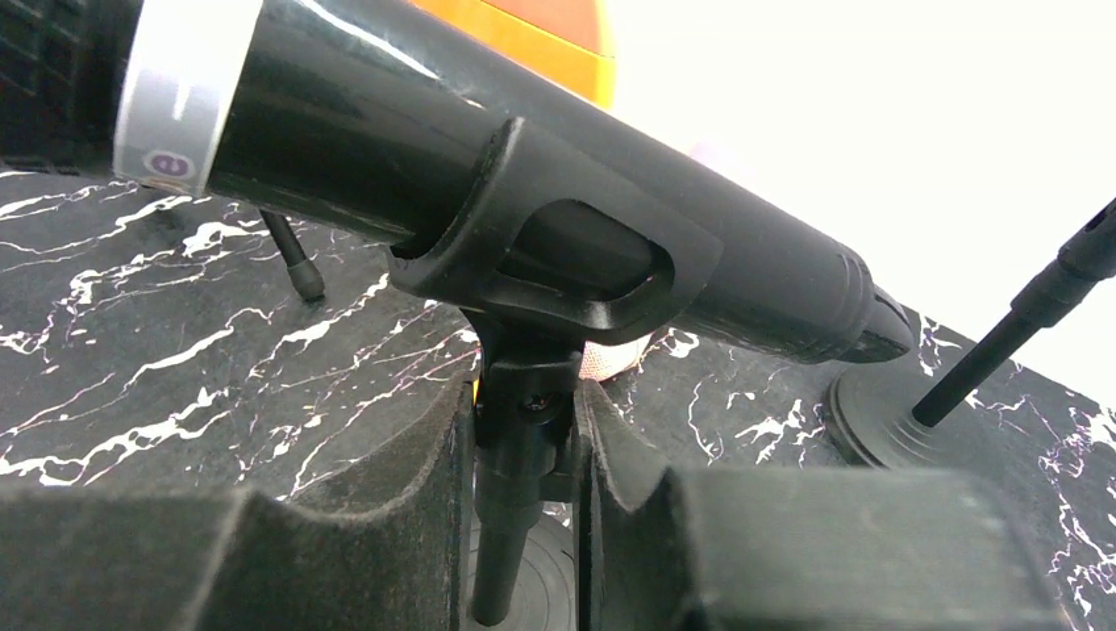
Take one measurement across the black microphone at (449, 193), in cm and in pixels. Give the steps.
Physical span ≈ 3.5 cm
Opposite edges: (418, 293), (494, 52)
Apparent span = √((494 - 418)² + (293 - 52)²) = 253 px
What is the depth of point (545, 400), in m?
0.126
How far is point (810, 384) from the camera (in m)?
0.399
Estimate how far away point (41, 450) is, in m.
0.280
